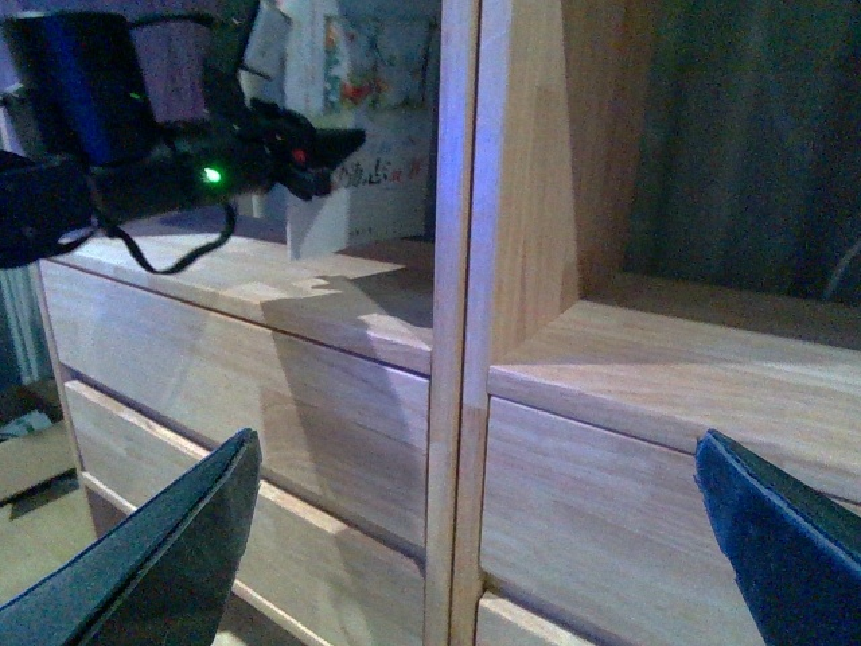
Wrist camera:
<question>I need to point straight at the drawer fronts at (607, 526). How much left/right, how much up/down (millimetres)? Positive means left and down.</question>
<answer>(-99, 197)</answer>
<question>Robot, how far forward along the gripper's axis is the drawer fronts at (607, 526) from your fingertips (millimetres)?</question>
<answer>145</answer>
